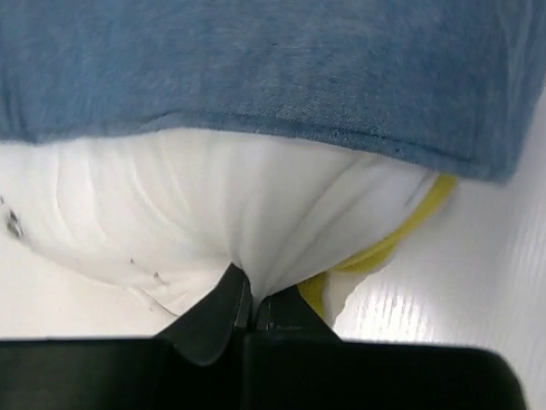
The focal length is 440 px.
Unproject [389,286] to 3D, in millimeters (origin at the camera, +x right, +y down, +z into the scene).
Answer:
(63, 45, 237)

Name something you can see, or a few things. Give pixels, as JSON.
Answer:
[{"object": "pillow", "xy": [189, 209]}, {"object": "pillowcase", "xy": [258, 36]}]

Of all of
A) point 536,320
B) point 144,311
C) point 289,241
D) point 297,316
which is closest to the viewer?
point 297,316

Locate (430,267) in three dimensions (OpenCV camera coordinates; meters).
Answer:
(0.083, 0.033, 0.229)

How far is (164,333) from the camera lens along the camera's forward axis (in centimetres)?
8.2

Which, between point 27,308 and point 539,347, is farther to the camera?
point 27,308

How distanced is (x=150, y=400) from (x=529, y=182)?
222 mm

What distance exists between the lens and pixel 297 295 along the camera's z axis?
10.5 cm

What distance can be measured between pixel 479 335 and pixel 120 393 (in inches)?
9.11

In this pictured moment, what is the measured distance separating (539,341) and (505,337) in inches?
0.62

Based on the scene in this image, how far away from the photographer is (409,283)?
9.20 inches

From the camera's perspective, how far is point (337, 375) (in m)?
0.032

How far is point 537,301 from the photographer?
0.698ft

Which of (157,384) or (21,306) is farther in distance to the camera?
(21,306)

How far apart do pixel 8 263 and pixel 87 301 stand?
81 mm

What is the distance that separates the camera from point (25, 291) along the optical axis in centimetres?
33.4

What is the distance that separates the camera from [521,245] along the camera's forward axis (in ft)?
0.701

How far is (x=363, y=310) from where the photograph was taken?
243mm
